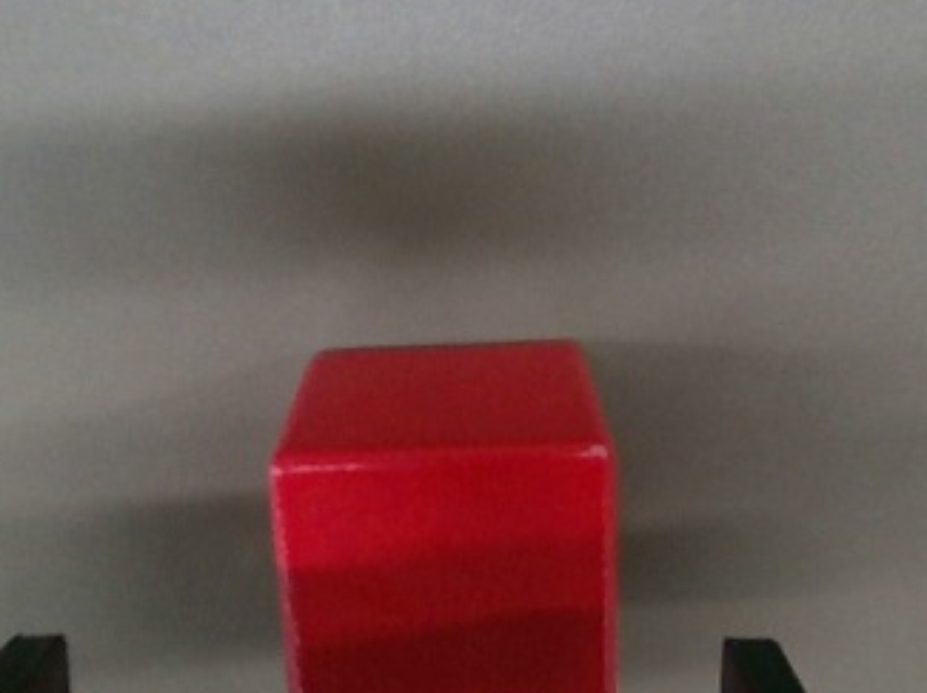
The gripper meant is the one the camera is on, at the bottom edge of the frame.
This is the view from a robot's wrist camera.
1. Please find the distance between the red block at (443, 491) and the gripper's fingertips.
1.2 in.
